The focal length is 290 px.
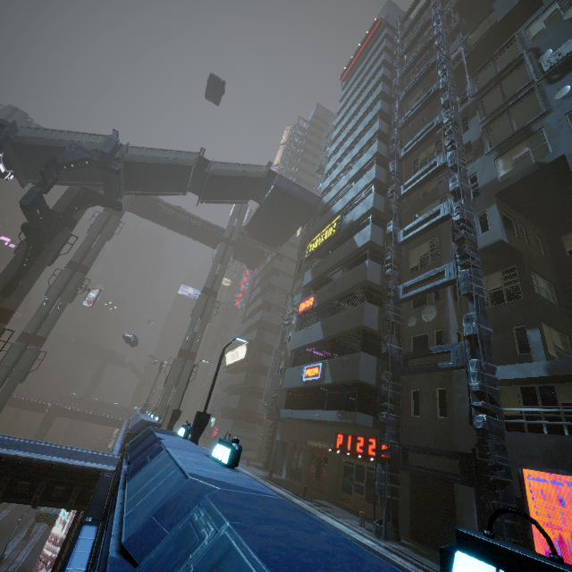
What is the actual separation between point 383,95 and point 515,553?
3357cm

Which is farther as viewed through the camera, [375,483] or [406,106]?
[406,106]

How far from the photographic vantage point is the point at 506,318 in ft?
44.9

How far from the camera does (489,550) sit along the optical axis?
1.61 m

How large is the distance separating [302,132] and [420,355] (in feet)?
228

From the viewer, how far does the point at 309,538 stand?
2.43m

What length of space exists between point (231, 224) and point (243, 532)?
4590 centimetres

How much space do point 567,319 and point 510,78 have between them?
14651 millimetres

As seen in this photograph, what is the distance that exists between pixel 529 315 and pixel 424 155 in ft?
48.4

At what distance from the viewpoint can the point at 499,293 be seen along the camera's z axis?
14586mm

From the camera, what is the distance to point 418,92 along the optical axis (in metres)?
26.9

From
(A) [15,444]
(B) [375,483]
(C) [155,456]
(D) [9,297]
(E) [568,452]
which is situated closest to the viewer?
(C) [155,456]

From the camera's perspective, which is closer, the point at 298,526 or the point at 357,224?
the point at 298,526

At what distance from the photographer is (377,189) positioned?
2178 centimetres

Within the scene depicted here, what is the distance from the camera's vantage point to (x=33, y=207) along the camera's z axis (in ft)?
64.3

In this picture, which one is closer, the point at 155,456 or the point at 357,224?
the point at 155,456

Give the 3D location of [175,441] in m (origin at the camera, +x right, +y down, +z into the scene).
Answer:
(-3.25, 4.59, 8.41)

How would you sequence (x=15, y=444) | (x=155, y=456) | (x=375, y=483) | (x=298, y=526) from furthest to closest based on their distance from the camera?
(x=15, y=444) → (x=375, y=483) → (x=155, y=456) → (x=298, y=526)

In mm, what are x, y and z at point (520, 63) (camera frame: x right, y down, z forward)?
(13932, -13189, 16984)

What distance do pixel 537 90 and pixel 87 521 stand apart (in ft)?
84.7

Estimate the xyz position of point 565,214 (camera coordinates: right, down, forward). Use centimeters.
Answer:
(1498, -381, 1534)

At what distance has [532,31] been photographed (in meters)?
17.2

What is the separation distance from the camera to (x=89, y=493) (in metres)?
12.9
